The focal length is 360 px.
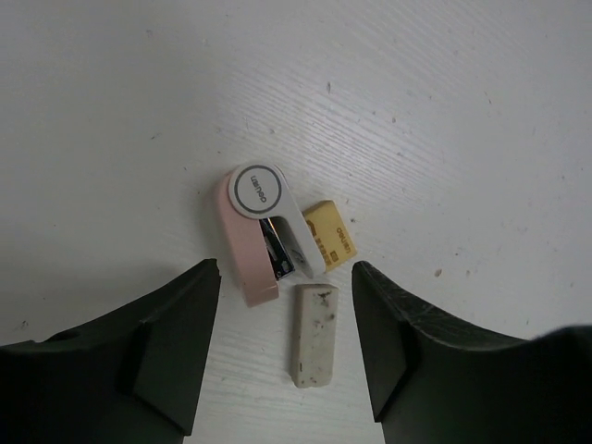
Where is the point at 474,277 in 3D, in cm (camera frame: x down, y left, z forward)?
(3.3, -11.5, 23.7)

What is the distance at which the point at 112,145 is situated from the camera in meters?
0.16

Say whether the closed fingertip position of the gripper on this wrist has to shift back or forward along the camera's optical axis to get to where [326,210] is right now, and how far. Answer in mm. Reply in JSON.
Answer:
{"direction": "forward", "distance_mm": 35}

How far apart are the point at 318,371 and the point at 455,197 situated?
13.4 centimetres

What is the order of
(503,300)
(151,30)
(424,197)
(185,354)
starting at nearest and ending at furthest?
(185,354) → (151,30) → (424,197) → (503,300)

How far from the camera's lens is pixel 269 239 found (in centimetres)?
16.6

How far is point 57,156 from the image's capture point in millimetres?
152

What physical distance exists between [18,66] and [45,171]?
43 mm

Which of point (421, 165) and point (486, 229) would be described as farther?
point (486, 229)

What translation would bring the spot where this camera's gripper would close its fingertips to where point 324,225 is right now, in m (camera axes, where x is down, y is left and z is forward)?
(-0.017, -0.019, 0.034)

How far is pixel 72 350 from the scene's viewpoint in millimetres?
57

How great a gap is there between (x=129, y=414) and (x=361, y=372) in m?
0.17

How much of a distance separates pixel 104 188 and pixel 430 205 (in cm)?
17.7

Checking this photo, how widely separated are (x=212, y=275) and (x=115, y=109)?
3.44 inches

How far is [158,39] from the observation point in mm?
162

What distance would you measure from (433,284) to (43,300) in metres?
0.21

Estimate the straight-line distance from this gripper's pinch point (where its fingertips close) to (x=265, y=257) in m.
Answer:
0.02

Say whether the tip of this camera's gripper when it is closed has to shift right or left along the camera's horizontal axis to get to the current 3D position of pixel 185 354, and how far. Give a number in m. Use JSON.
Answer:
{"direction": "left", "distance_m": 0.027}

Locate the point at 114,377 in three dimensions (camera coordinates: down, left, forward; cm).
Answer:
(2.7, 3.4, 6.5)

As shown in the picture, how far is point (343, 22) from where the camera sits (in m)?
0.19

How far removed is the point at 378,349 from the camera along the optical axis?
0.10 metres

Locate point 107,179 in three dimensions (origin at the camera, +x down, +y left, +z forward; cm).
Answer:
(-2.1, 8.5, 15.9)

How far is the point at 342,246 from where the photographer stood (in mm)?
188

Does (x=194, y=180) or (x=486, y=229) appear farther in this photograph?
(x=486, y=229)

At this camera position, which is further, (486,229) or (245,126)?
(486,229)

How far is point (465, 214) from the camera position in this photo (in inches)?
9.06

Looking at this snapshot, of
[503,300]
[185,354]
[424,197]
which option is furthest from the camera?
[503,300]
